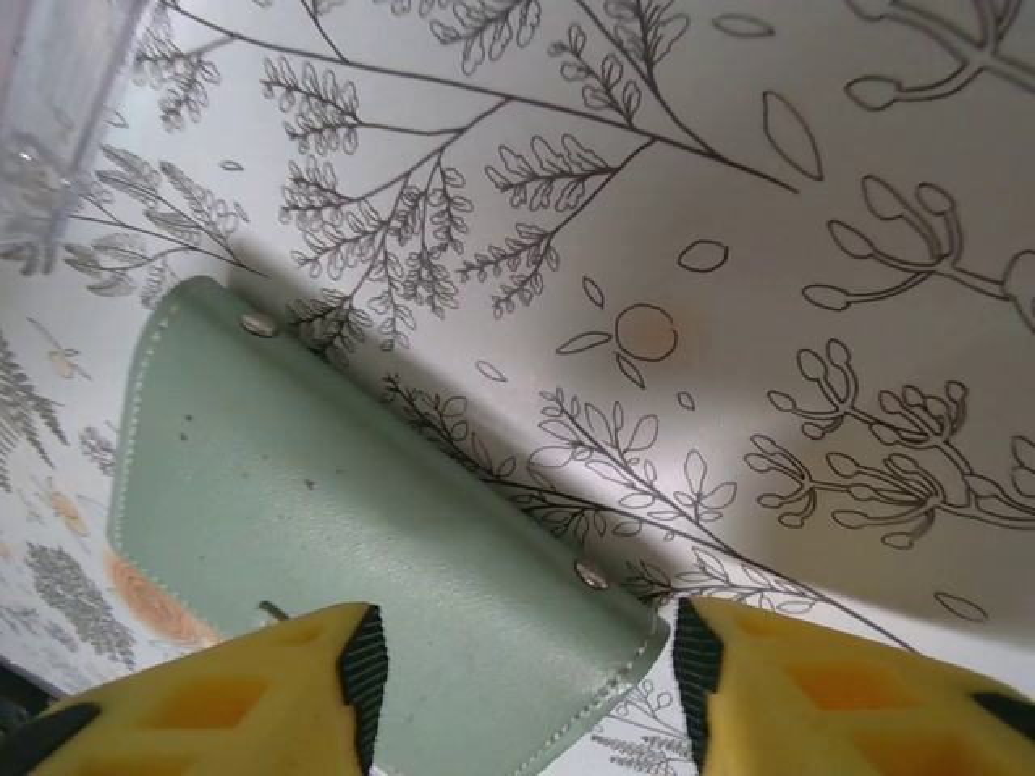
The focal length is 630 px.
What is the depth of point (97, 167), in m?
0.12
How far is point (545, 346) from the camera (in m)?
0.10
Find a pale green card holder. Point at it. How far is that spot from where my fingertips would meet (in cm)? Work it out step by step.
Where the fingertips would meet: pixel (530, 628), depth ≈ 9.3 cm
Pale green card holder: pixel (270, 484), depth ≈ 11.2 cm
Ahead = object depth - fingertip depth = 11.2 - 9.3 = 1.9 cm
Right of the fingertips ≈ -4.6 cm
Down from the fingertips ≈ -1.8 cm
Total distance = √(ahead² + right² + down²) = √(1.9² + (-4.6)² + (-1.8)²) = 5.3 cm
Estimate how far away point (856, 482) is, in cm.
8.7
